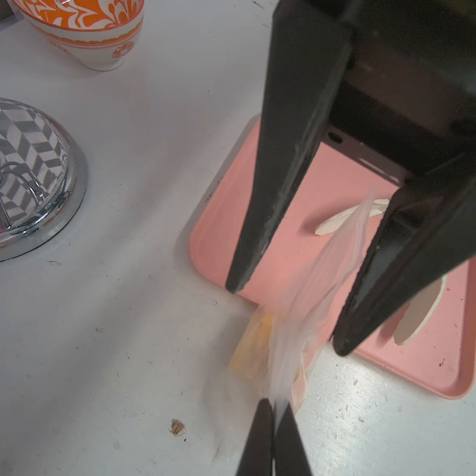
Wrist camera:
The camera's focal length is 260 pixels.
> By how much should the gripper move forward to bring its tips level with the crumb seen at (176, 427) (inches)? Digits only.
2.6
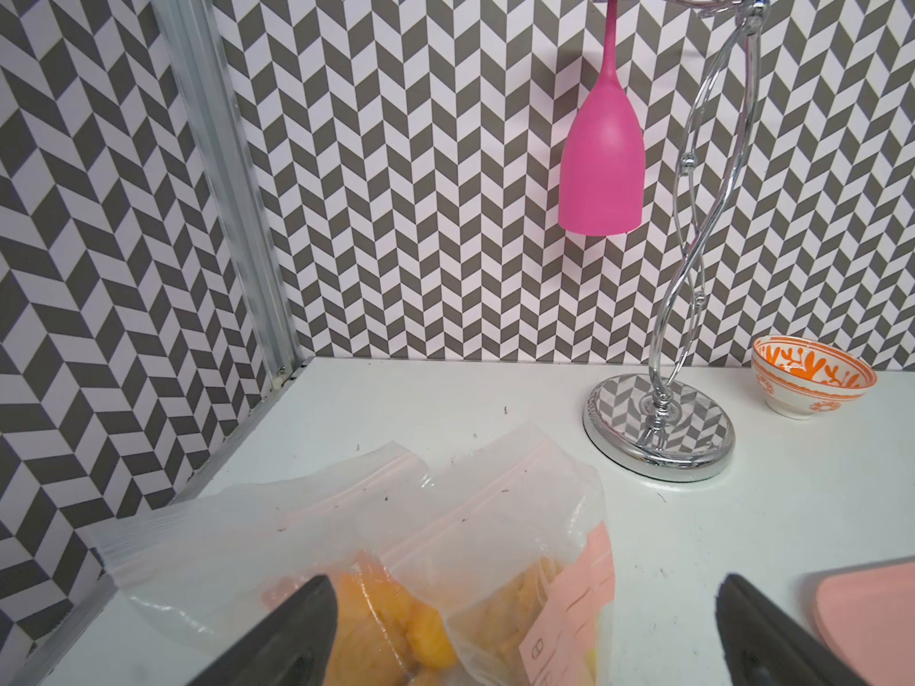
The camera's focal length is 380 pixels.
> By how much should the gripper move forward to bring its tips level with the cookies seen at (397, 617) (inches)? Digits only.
2.3
